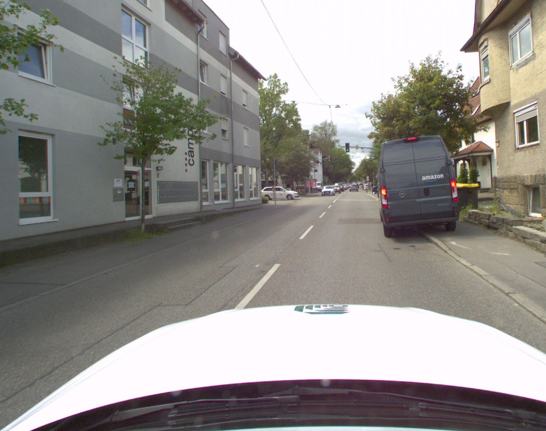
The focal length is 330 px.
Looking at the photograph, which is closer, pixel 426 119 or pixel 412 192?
pixel 412 192

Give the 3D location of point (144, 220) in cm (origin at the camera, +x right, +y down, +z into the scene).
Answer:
(-522, 14, 1469)

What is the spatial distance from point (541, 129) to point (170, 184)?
15.4m

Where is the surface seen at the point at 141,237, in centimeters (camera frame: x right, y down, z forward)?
(-421, 66, 1165)

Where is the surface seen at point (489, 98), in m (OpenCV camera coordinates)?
(9.20, -4.88, 12.45)

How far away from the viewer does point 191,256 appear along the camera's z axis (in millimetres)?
8391

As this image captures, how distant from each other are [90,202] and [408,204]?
10.6m

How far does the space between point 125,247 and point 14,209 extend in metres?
3.05

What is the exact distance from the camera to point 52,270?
305 inches

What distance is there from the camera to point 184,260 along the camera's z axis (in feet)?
26.2

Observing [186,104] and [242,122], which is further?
[242,122]

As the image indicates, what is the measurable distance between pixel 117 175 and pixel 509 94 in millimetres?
15723

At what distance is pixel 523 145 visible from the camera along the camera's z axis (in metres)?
11.2

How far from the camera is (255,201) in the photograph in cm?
2705

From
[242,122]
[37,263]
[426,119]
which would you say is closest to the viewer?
[37,263]

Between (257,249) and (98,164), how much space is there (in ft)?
24.8

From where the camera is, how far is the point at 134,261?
8.28 m

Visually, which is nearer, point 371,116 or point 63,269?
point 63,269

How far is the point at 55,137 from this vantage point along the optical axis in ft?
36.4

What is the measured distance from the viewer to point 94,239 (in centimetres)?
1063

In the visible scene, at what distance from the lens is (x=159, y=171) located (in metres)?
15.6

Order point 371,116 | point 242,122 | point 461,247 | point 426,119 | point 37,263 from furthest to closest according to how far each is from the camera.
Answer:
1. point 242,122
2. point 371,116
3. point 426,119
4. point 37,263
5. point 461,247

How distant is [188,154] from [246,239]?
9.23 meters
